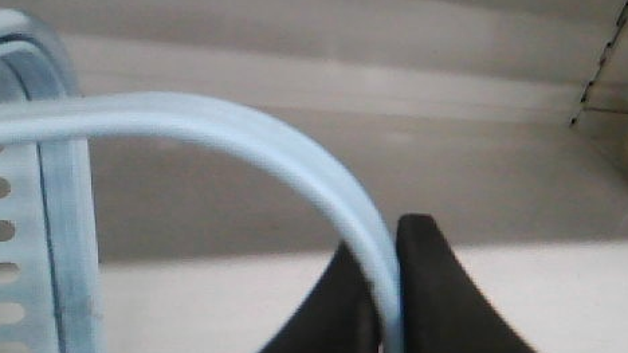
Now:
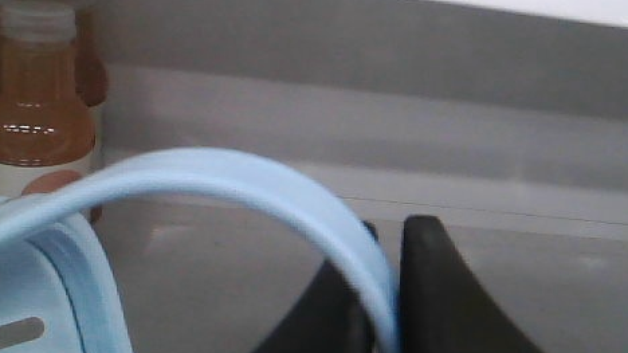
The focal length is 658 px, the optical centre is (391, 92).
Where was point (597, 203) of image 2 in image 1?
[400, 81]
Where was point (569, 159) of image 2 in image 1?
[375, 38]
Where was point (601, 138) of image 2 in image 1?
[407, 18]
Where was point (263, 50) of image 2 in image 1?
out of view
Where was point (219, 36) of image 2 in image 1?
out of view
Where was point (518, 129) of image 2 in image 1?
[325, 6]
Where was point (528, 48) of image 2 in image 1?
out of view
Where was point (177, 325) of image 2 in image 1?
out of view
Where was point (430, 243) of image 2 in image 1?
on the gripper
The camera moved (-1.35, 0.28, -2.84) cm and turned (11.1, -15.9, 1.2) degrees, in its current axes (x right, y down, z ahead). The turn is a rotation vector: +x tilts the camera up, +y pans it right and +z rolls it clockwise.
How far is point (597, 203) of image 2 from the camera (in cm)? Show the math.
Match in image 1: (400, 81)
Lens distortion: small
Corrected for the turn = (400, 81) rotated by (-11.1, 15.9, -1.2) degrees = (592, 211)
Disparity in y = 211 - 203 = 8 px, too small to triangulate
Depth by eye ≈ 65.2 cm
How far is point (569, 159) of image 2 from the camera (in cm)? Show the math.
Match in image 1: (375, 38)
Lens distortion: small
Corrected for the turn = (375, 38) rotated by (-11.1, 15.9, -1.2) degrees = (562, 165)
Disparity in x = 562 - 569 = -7 px, too small to triangulate
Depth by eye ≈ 63.2 cm
